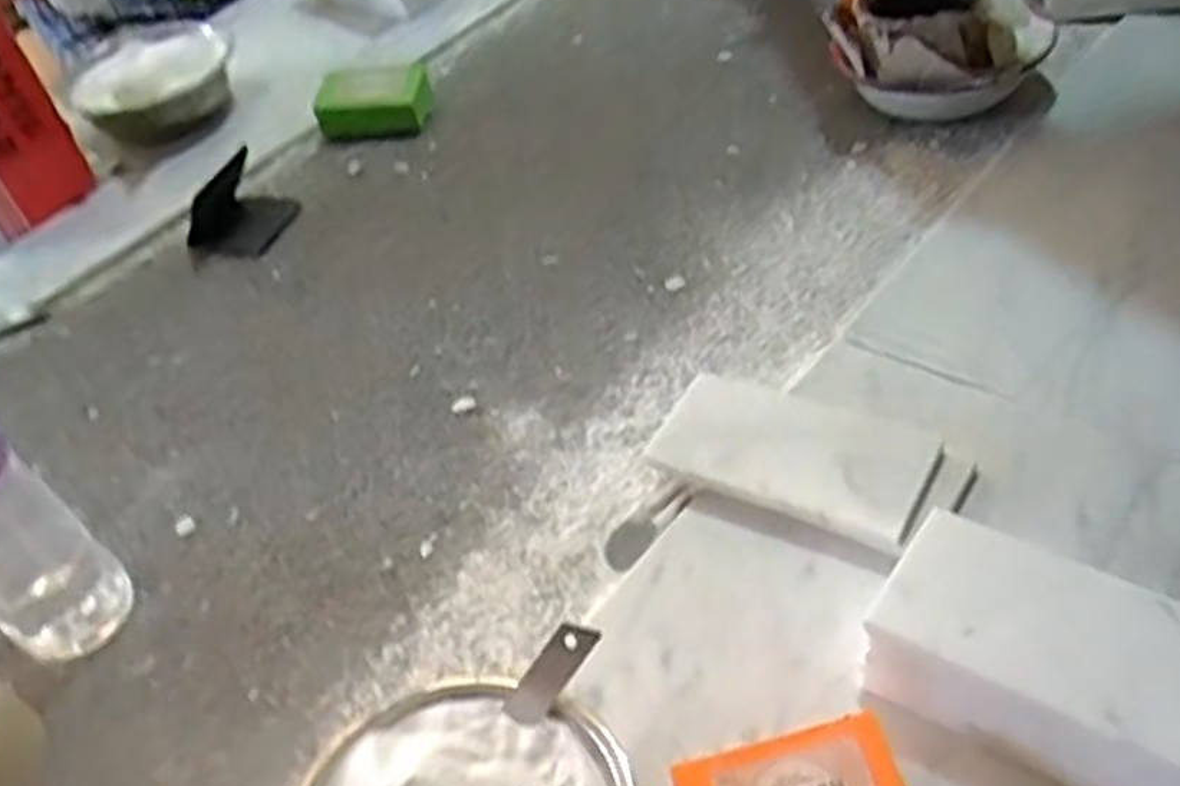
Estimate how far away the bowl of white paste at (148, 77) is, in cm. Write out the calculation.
Endpoints: (68, 103), (231, 52)
True size ≈ 16.4 cm
Apparent size = √((231 − 68)² + (103 − 52)²) = 171 px
Focal length ≈ 1030 px
Depth = focal length × true size ÷ apparent size = 1030 × 16.4 ÷ 171 = 98.8 cm
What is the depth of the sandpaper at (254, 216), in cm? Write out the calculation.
Endpoints: (187, 246), (300, 203)
True size ≈ 9.9 cm
Apparent size = √((300 − 187)² + (246 − 203)²) = 121 px
Depth = focal length × true size ÷ apparent size = 1030 × 9.9 ÷ 121 = 84.3 cm
